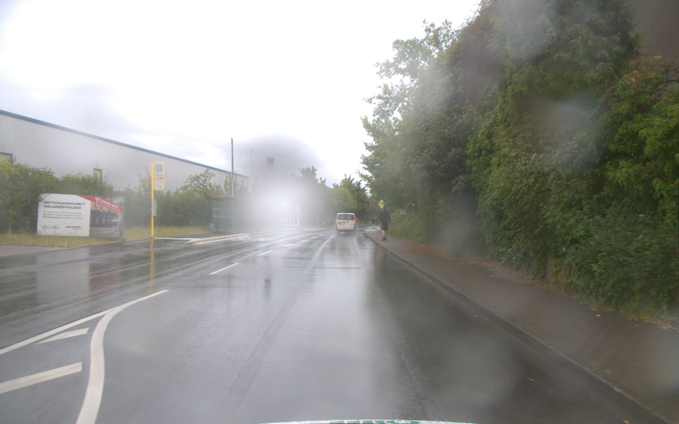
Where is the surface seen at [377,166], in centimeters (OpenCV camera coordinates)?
(248, -302, 4301)

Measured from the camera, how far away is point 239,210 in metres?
50.5

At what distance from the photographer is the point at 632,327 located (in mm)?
6938

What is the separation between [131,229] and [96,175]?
138 inches

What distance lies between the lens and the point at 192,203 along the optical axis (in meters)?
41.2

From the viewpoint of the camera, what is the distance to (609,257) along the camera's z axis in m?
8.11

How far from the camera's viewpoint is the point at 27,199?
23436 millimetres

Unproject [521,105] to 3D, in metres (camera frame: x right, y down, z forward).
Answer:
(3.48, -1.94, 11.26)

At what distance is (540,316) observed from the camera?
306 inches

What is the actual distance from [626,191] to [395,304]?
4.15 metres

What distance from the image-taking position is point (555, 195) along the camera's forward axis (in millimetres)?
9438

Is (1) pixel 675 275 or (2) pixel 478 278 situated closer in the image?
(1) pixel 675 275

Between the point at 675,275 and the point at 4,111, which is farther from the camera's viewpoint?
the point at 4,111

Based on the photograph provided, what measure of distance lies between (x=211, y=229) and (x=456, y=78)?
25.9 meters

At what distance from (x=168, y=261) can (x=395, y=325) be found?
33225 millimetres

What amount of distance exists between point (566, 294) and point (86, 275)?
21927 millimetres

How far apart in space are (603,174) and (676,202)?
241 centimetres

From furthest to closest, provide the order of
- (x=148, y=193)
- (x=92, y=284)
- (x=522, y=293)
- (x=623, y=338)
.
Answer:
(x=148, y=193)
(x=92, y=284)
(x=522, y=293)
(x=623, y=338)

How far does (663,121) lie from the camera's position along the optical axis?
7.53m

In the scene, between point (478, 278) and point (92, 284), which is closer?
point (478, 278)

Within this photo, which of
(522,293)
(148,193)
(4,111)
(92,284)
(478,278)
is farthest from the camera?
(148,193)

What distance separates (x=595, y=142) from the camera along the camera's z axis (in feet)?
30.3

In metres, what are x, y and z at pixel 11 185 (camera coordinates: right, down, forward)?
(-13.28, -0.87, 22.75)
